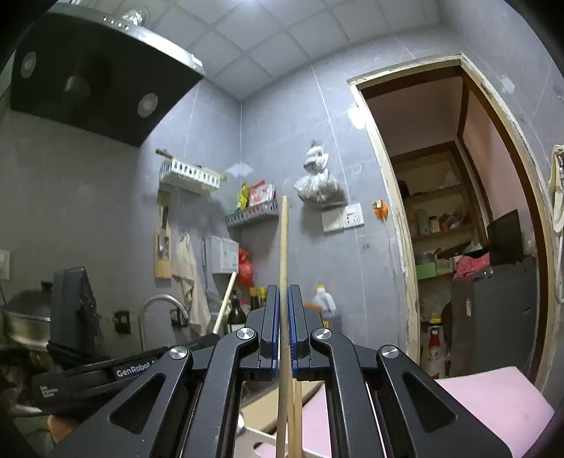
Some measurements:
pixel (431, 226) camera distance: 1.597 m.
distance pixel (415, 320) to pixel (335, 221): 0.489 m.
pixel (116, 217) distance from lens: 0.584 m.
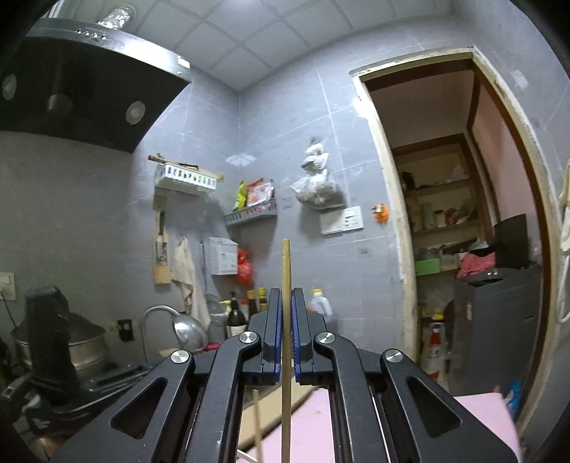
pixel (430, 188) camera distance: 1.596 m.
distance pixel (177, 269) to pixel (275, 243): 0.438 m.
pixel (275, 243) distance from lens: 0.976 m.
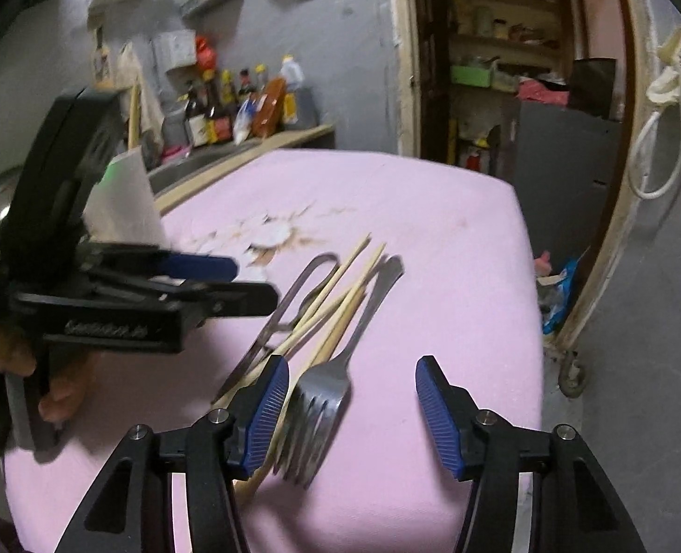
pixel (405, 376) camera distance: 0.143 m.
distance pixel (350, 441) to pixel (405, 376): 0.046 m.
pixel (350, 441) distance from lens: 0.118 m.
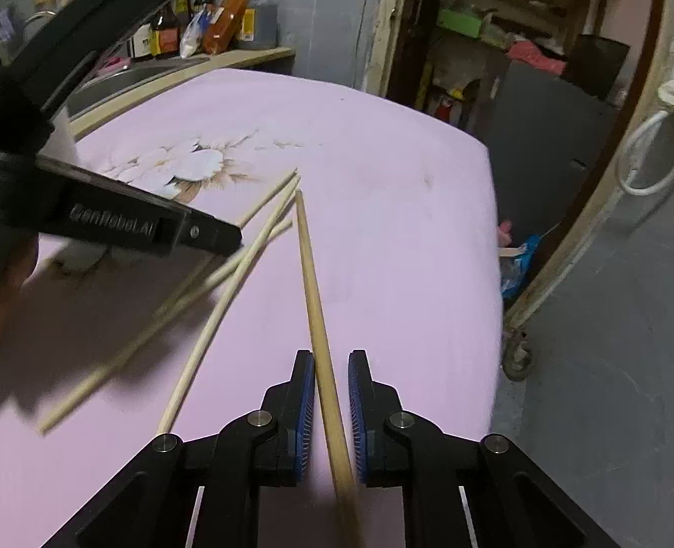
pixel (486, 211) camera distance: 0.235 m.
distance pixel (220, 116) to pixel (554, 355): 1.037 m.
pixel (432, 126) distance from lens: 0.341 m.
